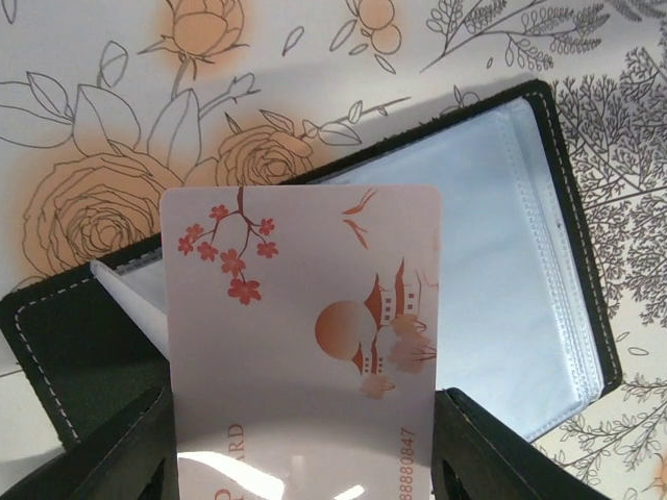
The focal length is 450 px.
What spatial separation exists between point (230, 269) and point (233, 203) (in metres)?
0.01

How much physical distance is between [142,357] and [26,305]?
2.9cm

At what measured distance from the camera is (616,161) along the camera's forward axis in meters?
0.15

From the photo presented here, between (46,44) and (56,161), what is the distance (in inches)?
1.04

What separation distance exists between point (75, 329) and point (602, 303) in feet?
0.52

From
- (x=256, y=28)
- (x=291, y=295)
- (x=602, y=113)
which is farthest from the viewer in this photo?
(x=602, y=113)

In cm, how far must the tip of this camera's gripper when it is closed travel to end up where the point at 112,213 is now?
6.5

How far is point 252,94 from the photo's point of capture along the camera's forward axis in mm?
112

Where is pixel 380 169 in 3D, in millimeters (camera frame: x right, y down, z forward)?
(12, -21, 120)

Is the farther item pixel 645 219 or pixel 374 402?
pixel 645 219

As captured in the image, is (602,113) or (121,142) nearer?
(121,142)

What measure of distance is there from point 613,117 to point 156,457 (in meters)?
0.16

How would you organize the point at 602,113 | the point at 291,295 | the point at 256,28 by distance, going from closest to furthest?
the point at 291,295 → the point at 256,28 → the point at 602,113

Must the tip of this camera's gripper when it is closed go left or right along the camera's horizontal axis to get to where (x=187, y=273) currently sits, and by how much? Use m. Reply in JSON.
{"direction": "left", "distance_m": 0.023}

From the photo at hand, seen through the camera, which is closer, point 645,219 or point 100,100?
point 100,100

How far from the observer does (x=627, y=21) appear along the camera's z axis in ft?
0.47

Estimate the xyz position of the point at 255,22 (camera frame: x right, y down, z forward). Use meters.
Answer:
(-0.019, -0.056, 0.110)

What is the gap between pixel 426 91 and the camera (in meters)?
0.13

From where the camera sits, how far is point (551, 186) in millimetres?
133

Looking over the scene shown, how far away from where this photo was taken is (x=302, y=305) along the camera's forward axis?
8.8 centimetres

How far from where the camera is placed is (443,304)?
0.437ft

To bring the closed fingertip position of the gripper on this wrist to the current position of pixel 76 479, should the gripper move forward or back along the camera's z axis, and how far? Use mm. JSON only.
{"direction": "back", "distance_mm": 39}

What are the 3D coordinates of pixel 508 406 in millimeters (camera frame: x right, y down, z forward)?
(55, 50, 147)

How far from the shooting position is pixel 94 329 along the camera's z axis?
10.3cm

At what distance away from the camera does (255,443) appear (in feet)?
0.30

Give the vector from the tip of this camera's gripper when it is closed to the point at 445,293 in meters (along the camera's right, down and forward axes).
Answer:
(0.038, -0.022, 0.038)

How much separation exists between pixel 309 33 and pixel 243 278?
68 millimetres
